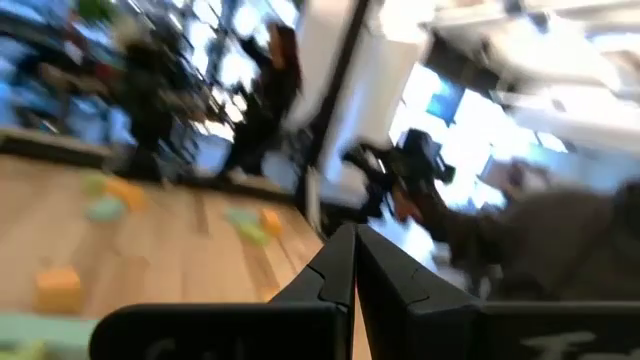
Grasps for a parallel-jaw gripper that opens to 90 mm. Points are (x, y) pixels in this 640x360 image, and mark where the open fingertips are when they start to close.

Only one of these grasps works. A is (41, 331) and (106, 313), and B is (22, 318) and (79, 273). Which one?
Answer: B

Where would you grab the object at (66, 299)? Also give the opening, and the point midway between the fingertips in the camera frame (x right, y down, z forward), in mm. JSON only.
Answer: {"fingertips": [[20, 301], [84, 288]], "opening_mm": 49, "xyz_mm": [-264, 109, 315]}

